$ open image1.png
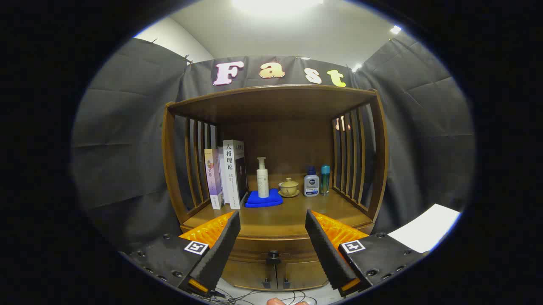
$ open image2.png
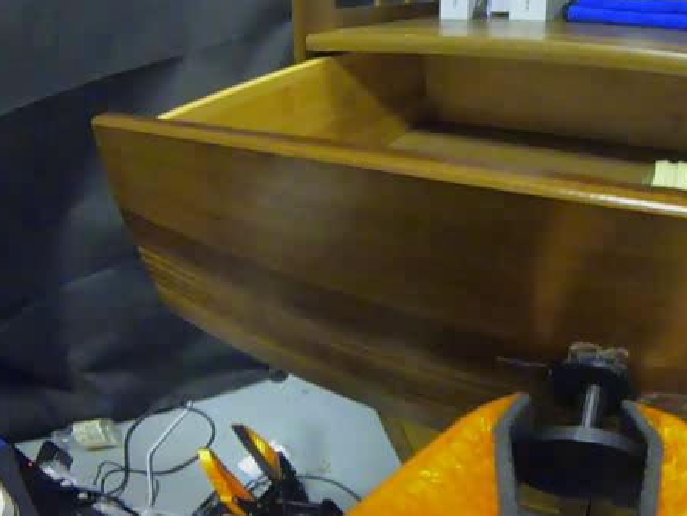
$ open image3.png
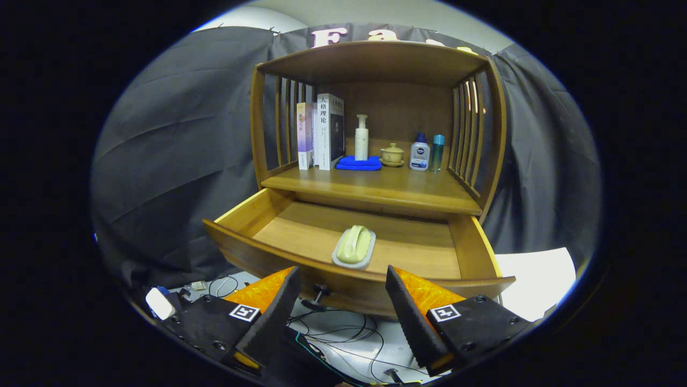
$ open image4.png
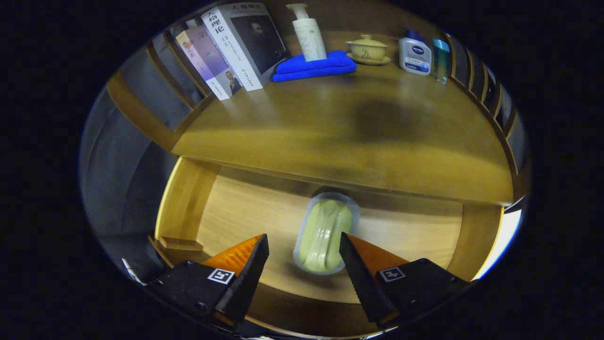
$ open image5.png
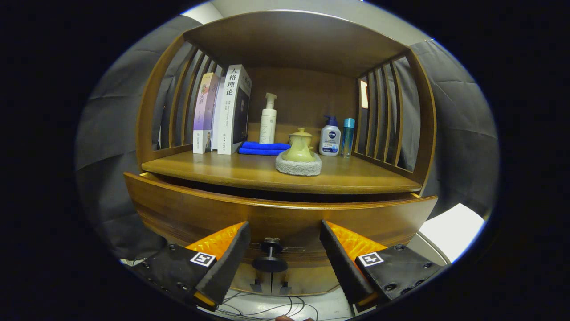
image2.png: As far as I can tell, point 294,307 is 204 millimetres from the camera.
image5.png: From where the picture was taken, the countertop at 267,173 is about 205 millimetres away.
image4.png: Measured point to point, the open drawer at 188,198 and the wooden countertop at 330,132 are 277 millimetres apart.
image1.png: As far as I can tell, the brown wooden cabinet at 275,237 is 276 millimetres from the camera.
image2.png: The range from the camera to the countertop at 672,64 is 203 millimetres.
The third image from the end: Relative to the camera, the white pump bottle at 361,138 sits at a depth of 526 millimetres.
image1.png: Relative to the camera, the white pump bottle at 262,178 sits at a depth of 510 millimetres.
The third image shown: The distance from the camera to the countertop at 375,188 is 384 millimetres.
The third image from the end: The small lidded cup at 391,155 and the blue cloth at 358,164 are 118 millimetres apart.
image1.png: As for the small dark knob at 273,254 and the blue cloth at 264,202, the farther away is the blue cloth.
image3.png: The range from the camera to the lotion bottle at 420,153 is 504 millimetres.
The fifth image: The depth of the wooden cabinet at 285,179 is 191 millimetres.
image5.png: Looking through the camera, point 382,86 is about 312 millimetres away.
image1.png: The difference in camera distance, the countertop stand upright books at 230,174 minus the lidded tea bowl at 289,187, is -97 millimetres.
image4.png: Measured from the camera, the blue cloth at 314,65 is 175 millimetres away.
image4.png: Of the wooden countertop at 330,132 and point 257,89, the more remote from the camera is point 257,89.
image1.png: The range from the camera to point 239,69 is 991 millimetres.
